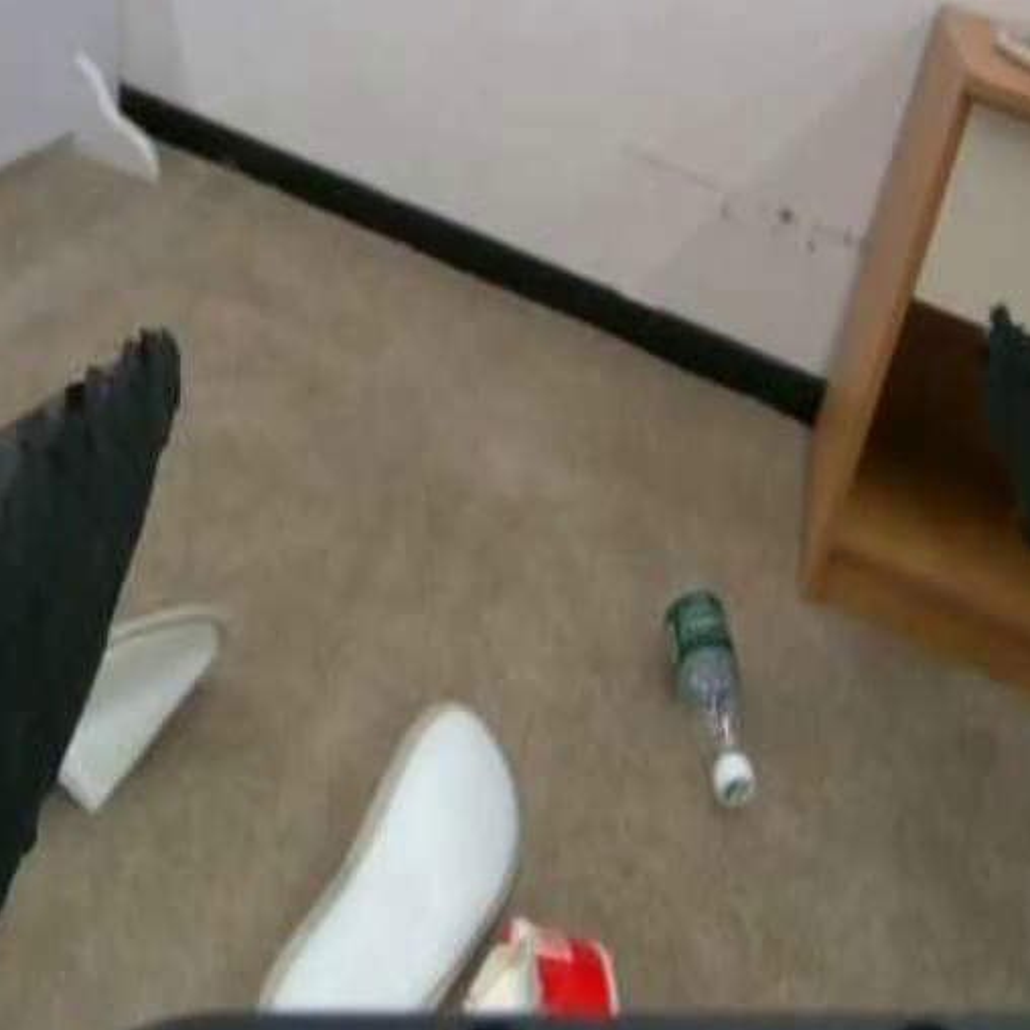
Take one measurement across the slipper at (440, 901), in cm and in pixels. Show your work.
True span ≈ 10.8 cm
Edge pixels: (350, 849), (490, 930)
Apparent span = √((490 − 350)² + (930 − 849)²) = 162 px
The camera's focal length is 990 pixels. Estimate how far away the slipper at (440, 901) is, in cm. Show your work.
Distance = focal length × true span / apparent span = 990 × 10.8 / 162 = 66.0 cm
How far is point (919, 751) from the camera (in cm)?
92.1
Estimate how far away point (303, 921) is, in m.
0.63
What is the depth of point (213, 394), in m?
1.08
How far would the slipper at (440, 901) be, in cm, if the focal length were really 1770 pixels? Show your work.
Distance = focal length × true span / apparent span = 1770 × 10.8 / 162 = 118.0 cm
